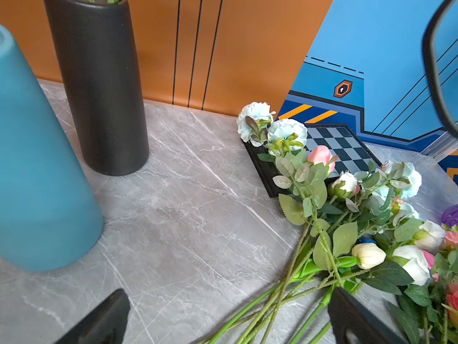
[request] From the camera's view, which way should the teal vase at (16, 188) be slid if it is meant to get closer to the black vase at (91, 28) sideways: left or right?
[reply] right
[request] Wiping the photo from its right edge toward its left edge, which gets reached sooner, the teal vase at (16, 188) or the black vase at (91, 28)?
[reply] the black vase
